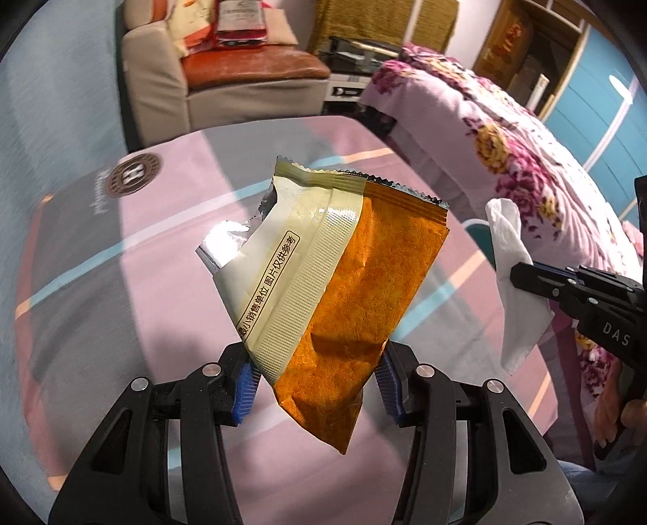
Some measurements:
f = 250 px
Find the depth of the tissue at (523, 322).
about 5.0 in
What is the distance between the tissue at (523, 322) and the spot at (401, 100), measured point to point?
about 27.7 in
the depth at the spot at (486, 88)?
about 28.1 in
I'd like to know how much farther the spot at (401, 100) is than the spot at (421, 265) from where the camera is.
about 19.6 in
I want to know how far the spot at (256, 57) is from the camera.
about 31.2 in
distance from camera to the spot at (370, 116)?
about 28.7 in
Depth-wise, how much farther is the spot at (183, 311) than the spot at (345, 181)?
about 3.2 in
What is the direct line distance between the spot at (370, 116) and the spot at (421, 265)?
about 32.4 in
